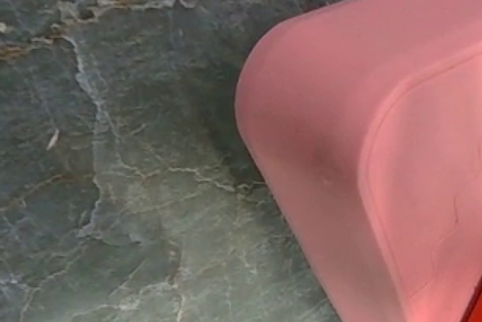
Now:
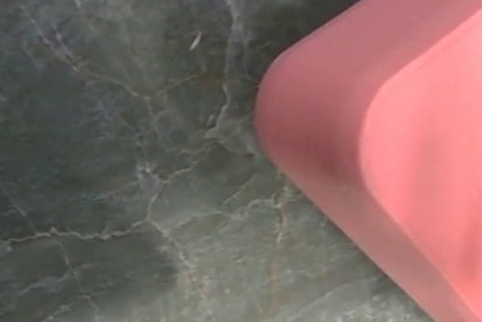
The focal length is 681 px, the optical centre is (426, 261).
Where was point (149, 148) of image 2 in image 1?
[12, 259]
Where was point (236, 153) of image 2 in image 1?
[118, 244]
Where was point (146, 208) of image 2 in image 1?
[18, 318]
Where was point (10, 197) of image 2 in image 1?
out of view
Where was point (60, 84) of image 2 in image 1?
out of view
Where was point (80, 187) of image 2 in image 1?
out of view
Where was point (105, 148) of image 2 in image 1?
out of view
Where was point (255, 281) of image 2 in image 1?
out of view
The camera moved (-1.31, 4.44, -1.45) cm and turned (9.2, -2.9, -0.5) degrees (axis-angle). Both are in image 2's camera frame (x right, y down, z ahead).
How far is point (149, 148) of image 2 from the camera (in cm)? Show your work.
Match in image 1: (12, 259)
Lens distortion: too large to triangulate
Depth ≈ 14.6 cm
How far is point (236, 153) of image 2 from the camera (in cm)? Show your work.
Match in image 1: (118, 244)
Lens distortion: small
Without the rotation = (118, 244) rotated by (-9.2, 2.9, 0.5) degrees = (156, 351)
Parallax in y = 351 - 153 = 198 px
Pixels from centre = 351 - 261 = 90 px
Depth = (focal length * move down - pixels from centre * move ahead) / parallax = (681 * 4.44 - 90 * (-1.45)) / 198 = (3023.64 - (-130.5)) / 198 = 3154.14 / 198 = 15.9 cm
